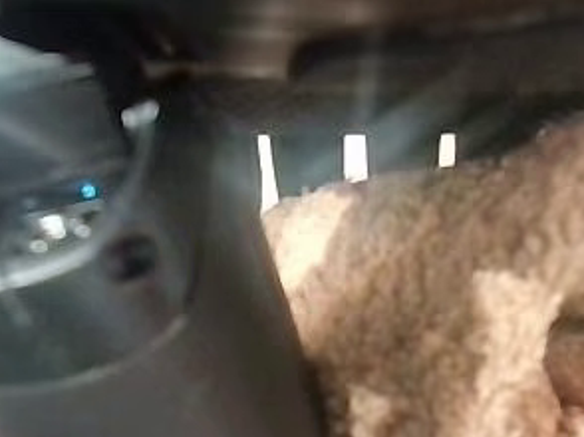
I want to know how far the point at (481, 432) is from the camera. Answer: The depth is 7.2 cm.
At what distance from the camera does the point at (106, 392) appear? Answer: It's about 6.2 cm away.
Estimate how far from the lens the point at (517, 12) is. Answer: 5.5 cm.
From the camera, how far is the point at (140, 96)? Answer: Its depth is about 6.5 cm.
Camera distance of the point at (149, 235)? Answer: About 5.9 cm.
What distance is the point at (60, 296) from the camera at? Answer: 5.7 cm or so.
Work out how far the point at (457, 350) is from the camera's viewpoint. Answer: Roughly 7.4 cm.
